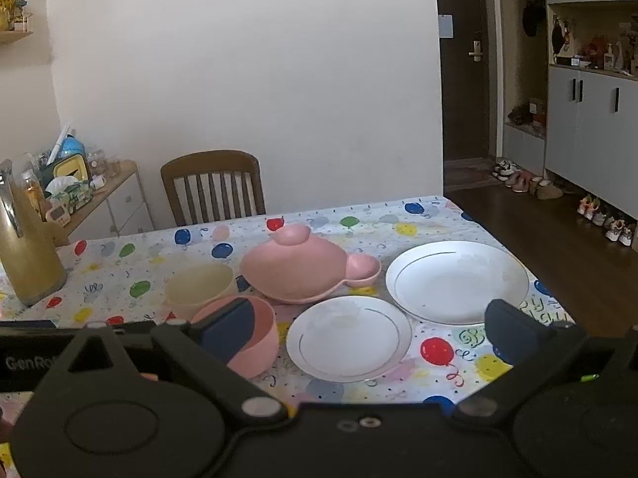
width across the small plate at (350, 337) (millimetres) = 161
